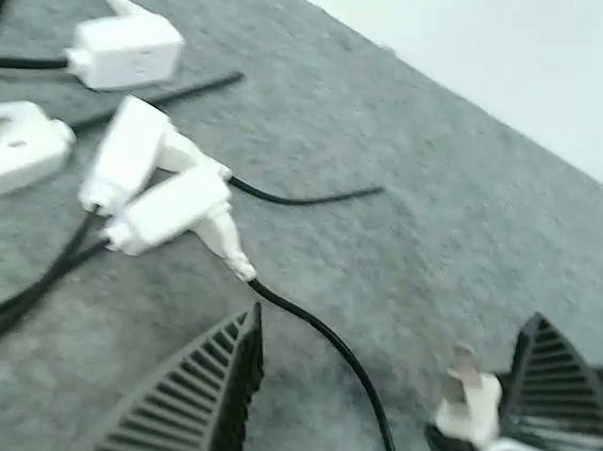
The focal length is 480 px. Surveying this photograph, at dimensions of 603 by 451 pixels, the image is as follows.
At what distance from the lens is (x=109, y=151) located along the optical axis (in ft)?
0.663

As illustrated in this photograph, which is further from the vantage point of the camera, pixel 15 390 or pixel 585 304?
pixel 585 304

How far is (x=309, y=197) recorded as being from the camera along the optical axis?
29.8 cm

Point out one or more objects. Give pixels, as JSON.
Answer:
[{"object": "black cord", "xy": [337, 341]}]

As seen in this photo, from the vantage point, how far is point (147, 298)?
0.692 feet

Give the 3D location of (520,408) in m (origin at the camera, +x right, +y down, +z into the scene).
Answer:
(0.040, 0.033, 0.087)

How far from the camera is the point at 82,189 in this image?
0.220 m

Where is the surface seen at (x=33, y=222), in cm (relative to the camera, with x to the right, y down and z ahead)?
(-10.9, -0.1, 20.1)

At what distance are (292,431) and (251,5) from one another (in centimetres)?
29.6

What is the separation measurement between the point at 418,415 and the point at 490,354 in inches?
3.44

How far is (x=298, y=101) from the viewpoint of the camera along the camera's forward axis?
339mm

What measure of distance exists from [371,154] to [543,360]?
0.885 feet

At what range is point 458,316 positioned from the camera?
321 millimetres

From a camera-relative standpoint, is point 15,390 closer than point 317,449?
Yes

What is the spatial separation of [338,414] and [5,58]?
0.739 ft

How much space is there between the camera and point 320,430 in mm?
225

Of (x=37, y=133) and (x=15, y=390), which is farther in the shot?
(x=37, y=133)

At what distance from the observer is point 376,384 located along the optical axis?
0.255 m
